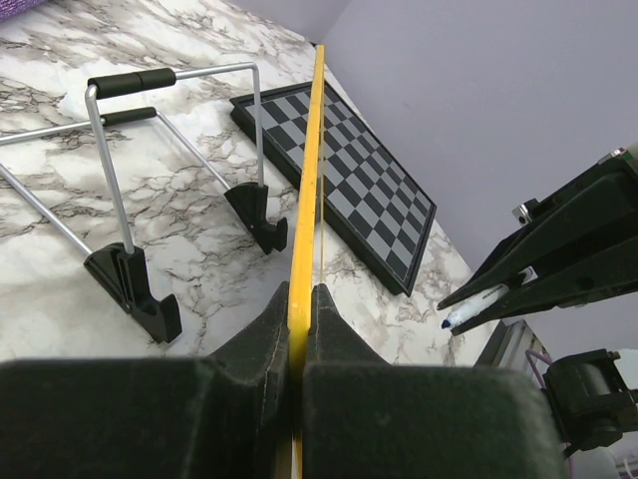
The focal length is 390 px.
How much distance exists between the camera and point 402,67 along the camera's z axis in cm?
79.6

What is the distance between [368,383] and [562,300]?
266 mm

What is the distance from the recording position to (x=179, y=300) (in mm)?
284

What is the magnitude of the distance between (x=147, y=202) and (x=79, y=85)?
0.126m

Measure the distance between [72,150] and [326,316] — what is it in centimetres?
27.9

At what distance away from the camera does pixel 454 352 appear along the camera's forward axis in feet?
1.705

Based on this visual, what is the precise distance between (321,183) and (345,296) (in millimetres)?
144

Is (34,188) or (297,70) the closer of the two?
(34,188)

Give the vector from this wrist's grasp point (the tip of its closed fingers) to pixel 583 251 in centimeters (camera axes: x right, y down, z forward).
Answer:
(15.0, -1.5, 6.2)

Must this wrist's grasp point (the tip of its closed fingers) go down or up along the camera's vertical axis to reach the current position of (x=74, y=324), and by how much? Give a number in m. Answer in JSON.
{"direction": "down", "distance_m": 0.029}

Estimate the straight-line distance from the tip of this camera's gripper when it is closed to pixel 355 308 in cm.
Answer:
28.3

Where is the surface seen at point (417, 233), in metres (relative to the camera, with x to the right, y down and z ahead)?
(0.147, -0.017, 0.603)

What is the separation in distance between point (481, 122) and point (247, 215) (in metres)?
0.556

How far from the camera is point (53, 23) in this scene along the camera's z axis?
0.354 meters

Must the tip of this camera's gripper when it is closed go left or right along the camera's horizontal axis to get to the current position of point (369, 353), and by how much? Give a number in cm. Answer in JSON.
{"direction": "right", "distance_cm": 1.7}

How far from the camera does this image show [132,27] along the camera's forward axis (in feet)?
1.418

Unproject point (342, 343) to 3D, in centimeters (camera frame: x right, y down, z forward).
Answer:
(0.5, 2.3, 9.0)

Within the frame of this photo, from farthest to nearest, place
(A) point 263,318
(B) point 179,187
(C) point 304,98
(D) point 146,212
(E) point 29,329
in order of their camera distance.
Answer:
(C) point 304,98, (B) point 179,187, (D) point 146,212, (E) point 29,329, (A) point 263,318

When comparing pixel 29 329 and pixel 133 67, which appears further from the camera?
pixel 133 67

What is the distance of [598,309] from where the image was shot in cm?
68.2

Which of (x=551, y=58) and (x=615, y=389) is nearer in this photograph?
(x=615, y=389)

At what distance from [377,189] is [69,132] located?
15.86 inches

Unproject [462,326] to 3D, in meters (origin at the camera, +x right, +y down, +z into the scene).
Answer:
(0.090, 0.053, 0.248)

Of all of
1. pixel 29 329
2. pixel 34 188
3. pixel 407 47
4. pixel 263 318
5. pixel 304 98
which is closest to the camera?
pixel 263 318

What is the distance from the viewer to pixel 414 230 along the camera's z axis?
0.601m

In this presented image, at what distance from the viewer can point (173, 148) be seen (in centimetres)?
36.9

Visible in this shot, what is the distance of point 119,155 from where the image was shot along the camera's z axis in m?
0.321
